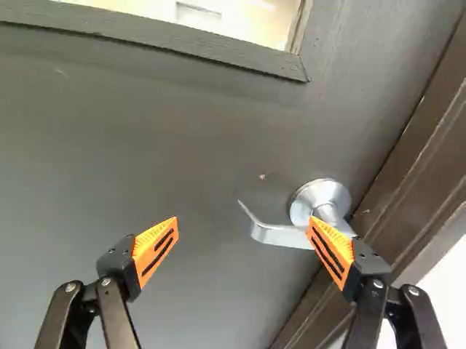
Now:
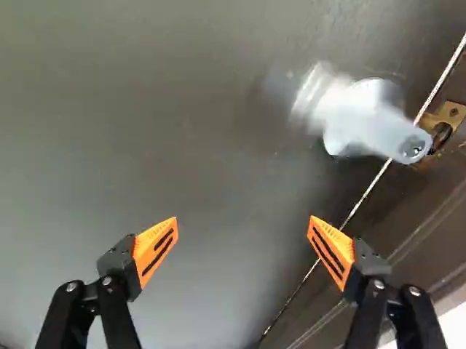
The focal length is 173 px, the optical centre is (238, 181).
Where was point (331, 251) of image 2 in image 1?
on the gripper
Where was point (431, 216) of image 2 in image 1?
hidden
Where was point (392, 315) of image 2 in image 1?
on the gripper
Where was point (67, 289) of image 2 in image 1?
on the gripper
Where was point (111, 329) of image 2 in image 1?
on the gripper
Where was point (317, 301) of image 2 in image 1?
[290, 319]
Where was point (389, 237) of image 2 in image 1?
hidden
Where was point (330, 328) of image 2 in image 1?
[300, 341]
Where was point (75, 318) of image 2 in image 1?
on the gripper
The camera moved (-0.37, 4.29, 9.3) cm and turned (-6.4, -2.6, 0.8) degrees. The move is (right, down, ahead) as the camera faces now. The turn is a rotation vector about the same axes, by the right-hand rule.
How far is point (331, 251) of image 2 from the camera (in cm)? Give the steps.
Match in image 1: it moves with the camera, so can't triangulate
Depth by eye ≈ 13.6 cm
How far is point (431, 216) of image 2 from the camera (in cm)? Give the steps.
Match in image 1: hidden, so can't triangulate
Depth by eye ≈ 15.3 cm
